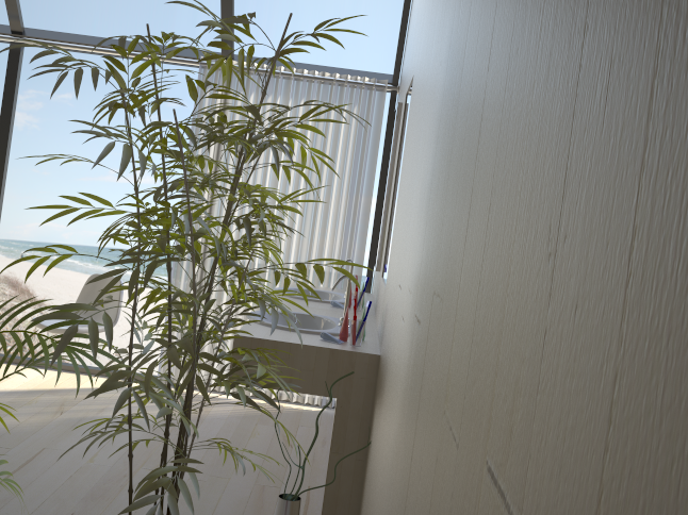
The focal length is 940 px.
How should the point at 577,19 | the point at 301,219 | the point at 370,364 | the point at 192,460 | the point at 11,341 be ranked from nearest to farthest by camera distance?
the point at 577,19 → the point at 192,460 → the point at 370,364 → the point at 301,219 → the point at 11,341

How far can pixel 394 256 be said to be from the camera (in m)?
3.30

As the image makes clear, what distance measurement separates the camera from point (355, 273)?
593 cm

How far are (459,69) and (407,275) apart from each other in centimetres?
85

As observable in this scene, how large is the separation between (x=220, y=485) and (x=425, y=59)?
221cm

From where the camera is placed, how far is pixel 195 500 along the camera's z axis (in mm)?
3963

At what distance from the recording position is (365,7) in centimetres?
1598

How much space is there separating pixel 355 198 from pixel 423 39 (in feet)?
8.80

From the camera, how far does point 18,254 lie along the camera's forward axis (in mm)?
15740

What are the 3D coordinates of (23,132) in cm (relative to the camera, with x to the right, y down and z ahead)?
(-534, -209, 1555)

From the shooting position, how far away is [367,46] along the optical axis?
52.5ft

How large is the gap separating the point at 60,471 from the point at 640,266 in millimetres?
3973

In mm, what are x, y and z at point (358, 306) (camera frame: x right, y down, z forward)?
(71, 245, 4743)

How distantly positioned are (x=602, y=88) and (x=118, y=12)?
1630 cm

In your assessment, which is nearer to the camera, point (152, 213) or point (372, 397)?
point (152, 213)

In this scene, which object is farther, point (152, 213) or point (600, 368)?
point (152, 213)

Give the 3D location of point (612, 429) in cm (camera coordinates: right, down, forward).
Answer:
(13, 8, 48)

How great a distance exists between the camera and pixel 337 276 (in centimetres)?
589

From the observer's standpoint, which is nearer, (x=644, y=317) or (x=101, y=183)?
(x=644, y=317)

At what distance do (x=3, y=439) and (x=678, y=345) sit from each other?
4.45 metres

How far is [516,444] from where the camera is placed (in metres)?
0.72

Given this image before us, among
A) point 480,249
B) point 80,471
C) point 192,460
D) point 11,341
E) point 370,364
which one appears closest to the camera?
point 480,249

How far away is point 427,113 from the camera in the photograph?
2423 millimetres
